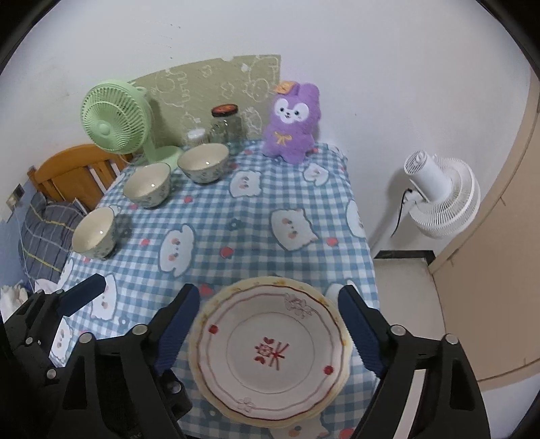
Which of the spot at (122,352) or the spot at (427,280) is the shorter distance from the camera?
Closer: the spot at (122,352)

Which of the spot at (153,228) and the spot at (349,276) is at the front, depth-wise?
Going with the spot at (349,276).

how far is it the spot at (160,263) to the spot at (122,352)
No need to be exact.
Close to 32 cm.

What's the depth of the spot at (160,263) in this frame? No need to be exact.
Looks like 36 cm.

Which is closer to the camera if you compare the spot at (251,351) and the spot at (151,82)?
It's the spot at (251,351).

What's the spatial distance between the spot at (349,276) and the spot at (251,351)? No need to be exact.
20 cm

